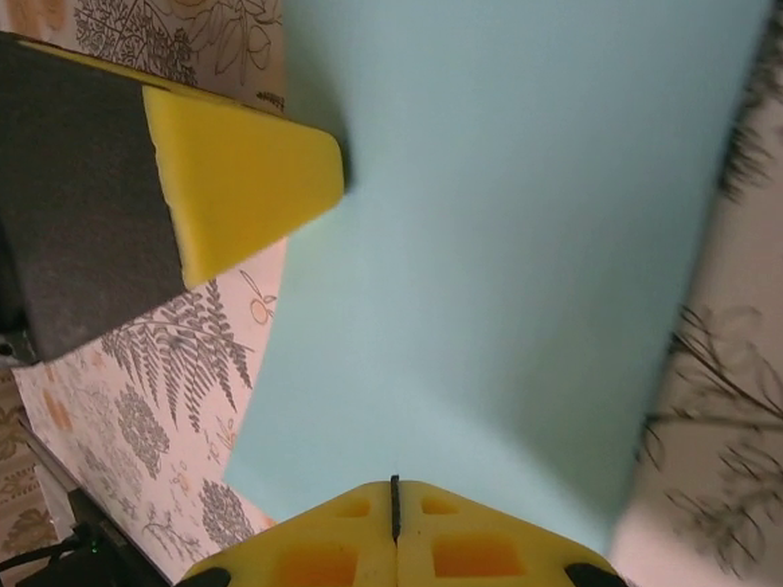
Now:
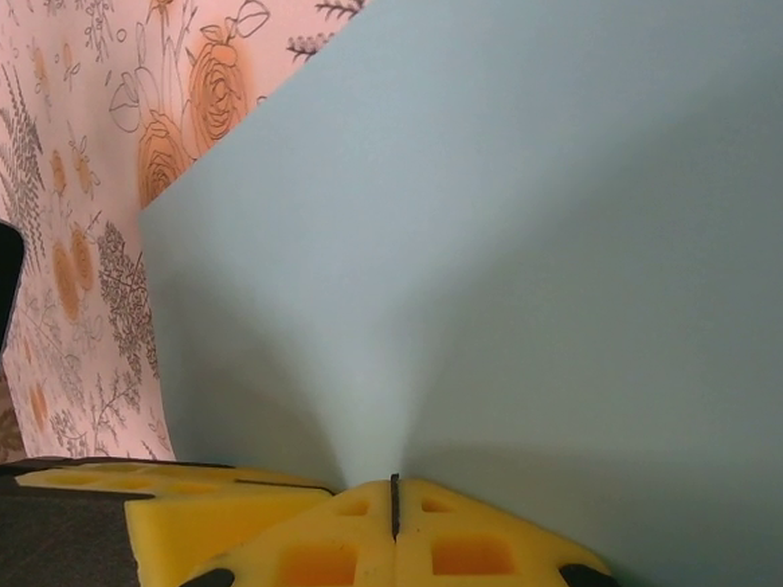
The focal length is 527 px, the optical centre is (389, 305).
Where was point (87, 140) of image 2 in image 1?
out of view
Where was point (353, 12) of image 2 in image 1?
out of view
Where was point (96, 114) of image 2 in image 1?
out of view
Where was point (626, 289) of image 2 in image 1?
[677, 100]
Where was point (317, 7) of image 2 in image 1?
out of view
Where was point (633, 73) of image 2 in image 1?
out of view
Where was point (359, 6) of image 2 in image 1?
out of view
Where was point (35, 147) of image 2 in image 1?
out of view
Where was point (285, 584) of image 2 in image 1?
on the gripper
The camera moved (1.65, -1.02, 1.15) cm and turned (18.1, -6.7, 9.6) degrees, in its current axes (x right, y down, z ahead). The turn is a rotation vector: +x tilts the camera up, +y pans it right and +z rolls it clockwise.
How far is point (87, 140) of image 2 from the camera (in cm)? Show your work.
Same point in image 1: out of view, so can't triangulate
Estimated depth: about 19.0 cm
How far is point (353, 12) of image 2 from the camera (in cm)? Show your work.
Same point in image 1: out of view, so can't triangulate
Estimated depth: about 8.2 cm
